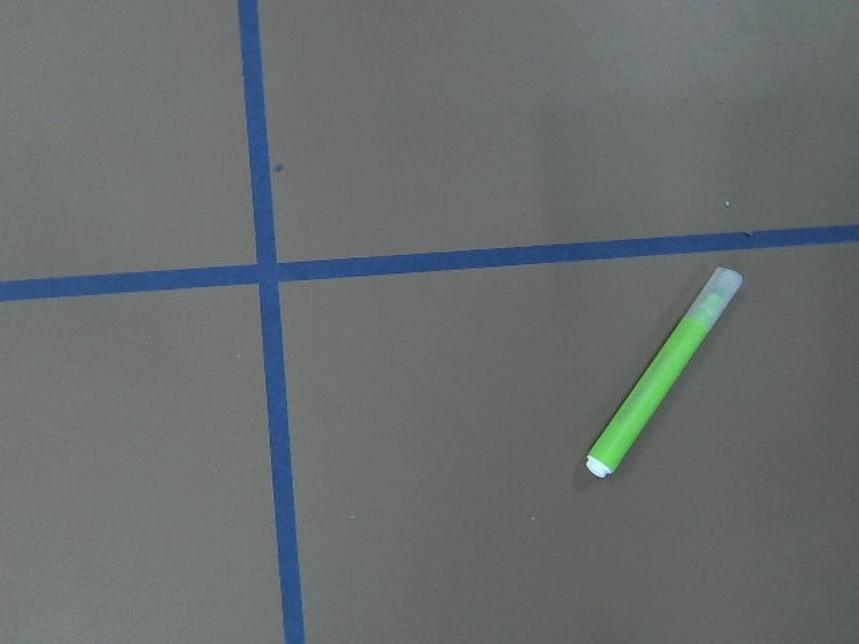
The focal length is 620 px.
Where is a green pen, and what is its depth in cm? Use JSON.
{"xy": [687, 336], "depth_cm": 33.6}
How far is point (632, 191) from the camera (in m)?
0.348
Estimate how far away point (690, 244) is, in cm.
35.0
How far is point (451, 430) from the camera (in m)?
0.333
